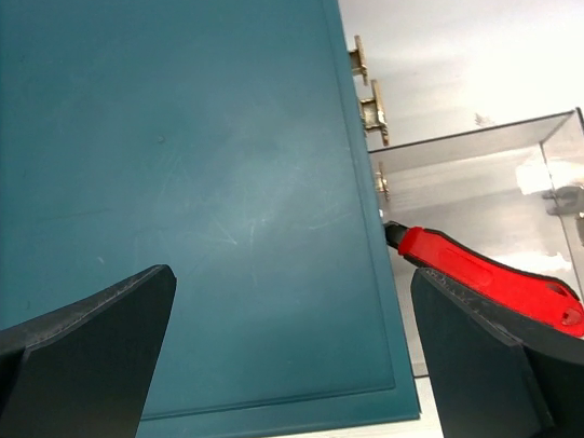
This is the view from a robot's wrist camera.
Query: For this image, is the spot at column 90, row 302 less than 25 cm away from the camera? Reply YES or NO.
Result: YES
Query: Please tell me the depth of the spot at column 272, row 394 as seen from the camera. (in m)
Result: 0.202 m
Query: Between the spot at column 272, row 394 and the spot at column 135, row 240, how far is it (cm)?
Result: 11.2 cm
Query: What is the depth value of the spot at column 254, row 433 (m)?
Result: 0.200 m
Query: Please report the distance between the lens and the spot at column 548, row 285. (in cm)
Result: 29.5 cm
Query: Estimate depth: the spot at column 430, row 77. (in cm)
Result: 45.0 cm
